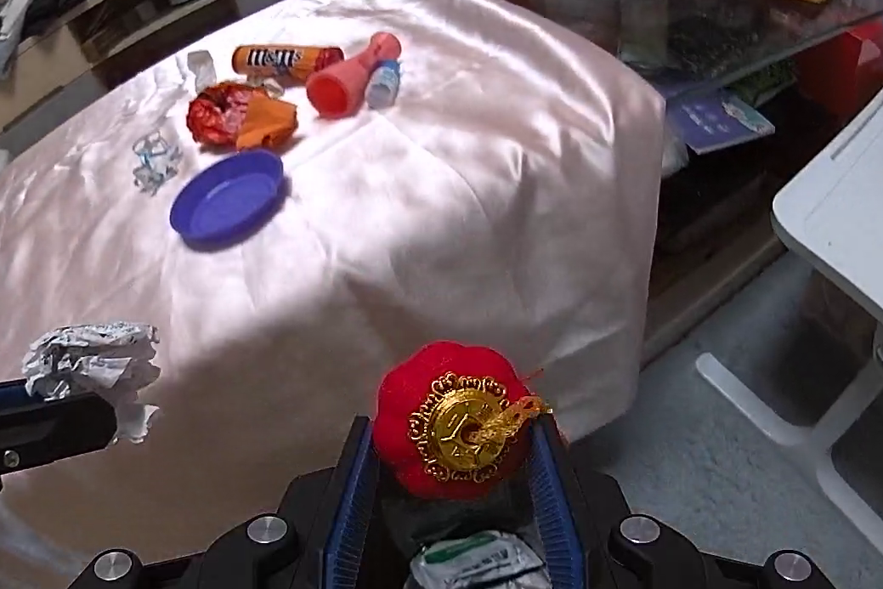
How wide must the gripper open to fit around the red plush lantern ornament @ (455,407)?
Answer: About 1.3 inches
